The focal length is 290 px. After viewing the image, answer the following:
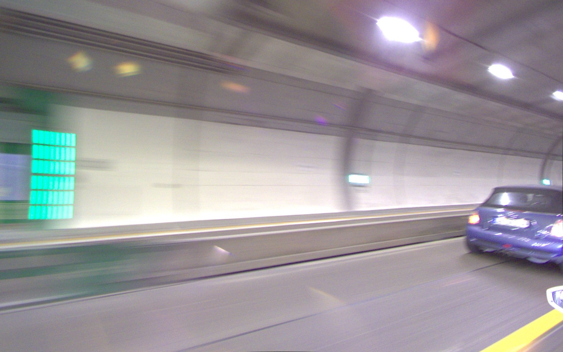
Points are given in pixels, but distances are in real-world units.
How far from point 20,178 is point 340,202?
1030 cm

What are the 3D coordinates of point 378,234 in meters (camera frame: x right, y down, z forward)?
(1.97, 1.13, 6.02)

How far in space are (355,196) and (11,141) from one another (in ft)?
37.4

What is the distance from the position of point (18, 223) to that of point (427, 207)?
49.4 ft

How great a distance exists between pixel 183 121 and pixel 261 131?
2.60 metres

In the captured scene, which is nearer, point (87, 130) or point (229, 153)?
point (87, 130)

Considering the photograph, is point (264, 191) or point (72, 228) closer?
point (72, 228)

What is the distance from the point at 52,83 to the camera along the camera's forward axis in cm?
687

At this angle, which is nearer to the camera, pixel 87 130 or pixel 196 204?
pixel 87 130

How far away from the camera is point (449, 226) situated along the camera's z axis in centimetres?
484

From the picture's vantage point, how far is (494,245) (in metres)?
4.27

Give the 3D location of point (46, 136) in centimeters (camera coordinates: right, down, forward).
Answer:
(-658, -111, 803)

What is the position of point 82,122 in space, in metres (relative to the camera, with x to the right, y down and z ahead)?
(-5.16, -1.37, 7.40)

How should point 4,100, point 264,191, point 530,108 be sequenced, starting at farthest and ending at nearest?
point 530,108 > point 264,191 > point 4,100

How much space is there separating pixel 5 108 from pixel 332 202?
10.5 meters

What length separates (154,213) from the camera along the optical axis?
826 cm

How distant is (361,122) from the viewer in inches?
469

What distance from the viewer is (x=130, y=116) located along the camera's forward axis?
7.89 m

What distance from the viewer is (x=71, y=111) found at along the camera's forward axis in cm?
722

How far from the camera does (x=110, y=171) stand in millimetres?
7879

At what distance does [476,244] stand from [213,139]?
7.37m

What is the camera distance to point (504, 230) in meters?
4.22

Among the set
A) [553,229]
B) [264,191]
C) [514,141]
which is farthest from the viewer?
[514,141]
